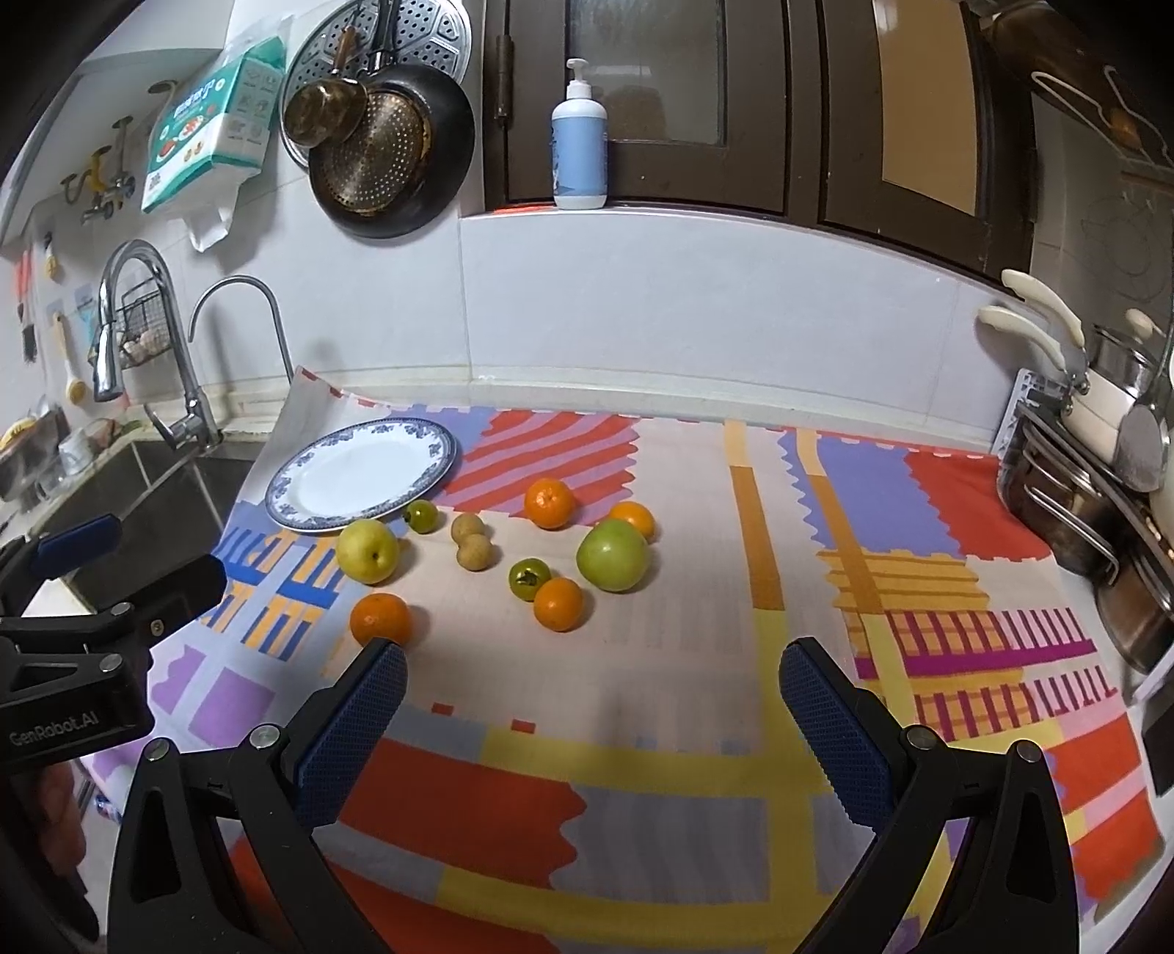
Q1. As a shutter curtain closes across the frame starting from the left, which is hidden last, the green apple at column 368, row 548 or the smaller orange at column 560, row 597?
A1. the smaller orange

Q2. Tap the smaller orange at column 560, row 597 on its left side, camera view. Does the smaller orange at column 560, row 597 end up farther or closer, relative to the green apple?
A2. farther

